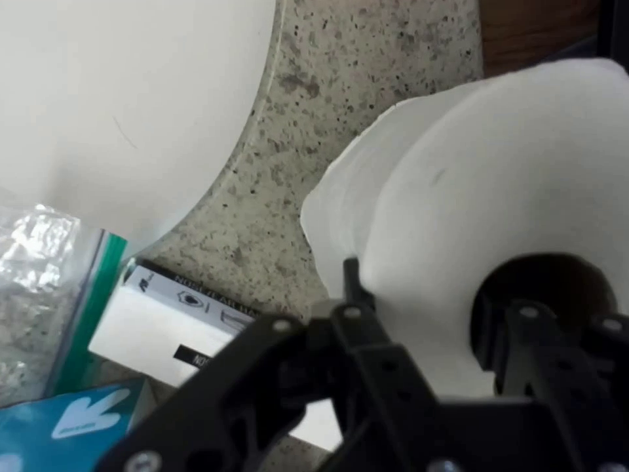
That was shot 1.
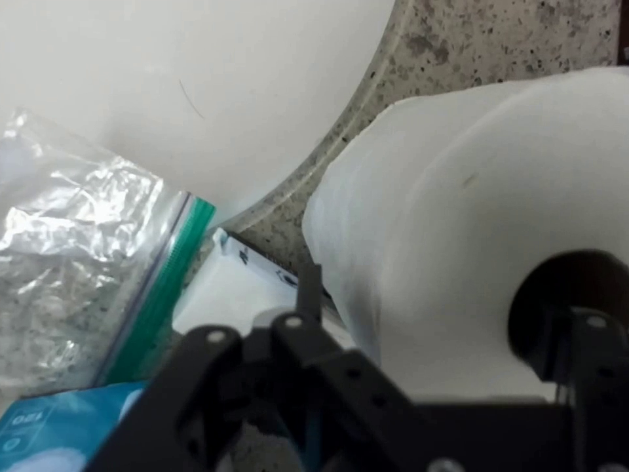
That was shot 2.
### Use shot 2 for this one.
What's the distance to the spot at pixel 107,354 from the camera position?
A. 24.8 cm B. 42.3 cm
A.

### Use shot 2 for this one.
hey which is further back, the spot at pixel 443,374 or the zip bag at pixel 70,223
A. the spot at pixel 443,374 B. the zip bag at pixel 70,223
B.

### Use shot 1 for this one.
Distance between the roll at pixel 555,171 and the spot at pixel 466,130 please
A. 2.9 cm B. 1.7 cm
A.

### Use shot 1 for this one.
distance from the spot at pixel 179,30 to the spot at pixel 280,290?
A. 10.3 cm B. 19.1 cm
B.

